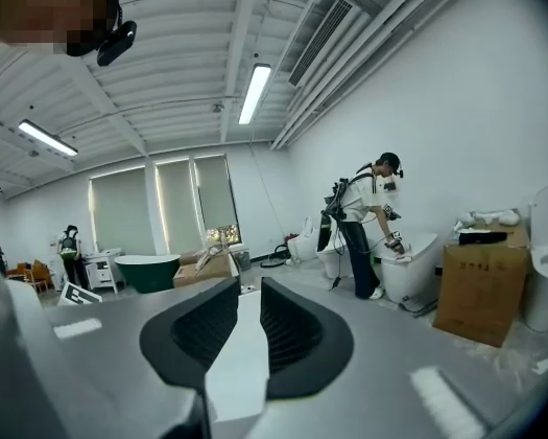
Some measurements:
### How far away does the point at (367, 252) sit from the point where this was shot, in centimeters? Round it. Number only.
141

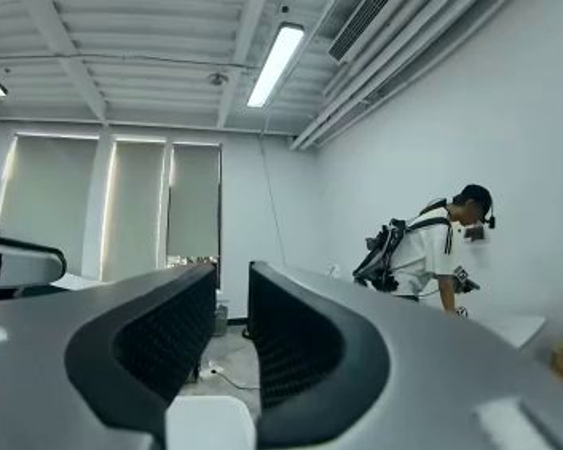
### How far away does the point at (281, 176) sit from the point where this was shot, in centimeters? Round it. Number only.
353

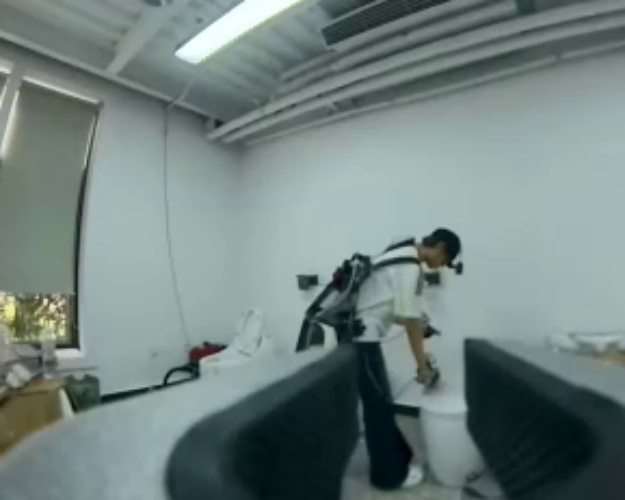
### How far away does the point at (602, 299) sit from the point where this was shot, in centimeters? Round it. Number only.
148

